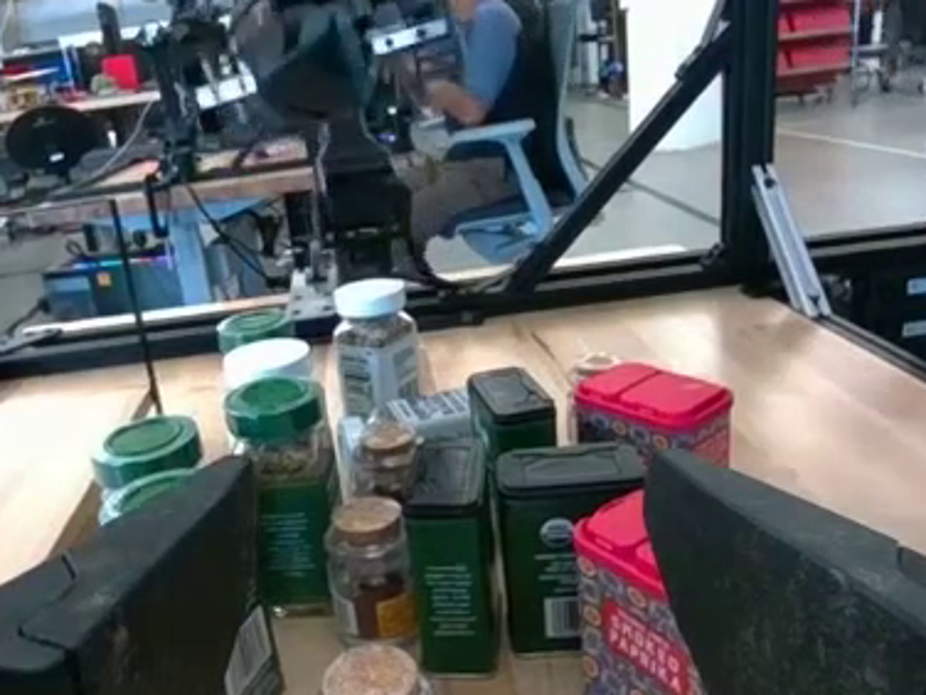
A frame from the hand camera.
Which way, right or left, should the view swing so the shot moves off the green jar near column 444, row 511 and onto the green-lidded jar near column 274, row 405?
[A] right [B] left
B
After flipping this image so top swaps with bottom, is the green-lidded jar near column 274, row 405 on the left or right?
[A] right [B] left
B
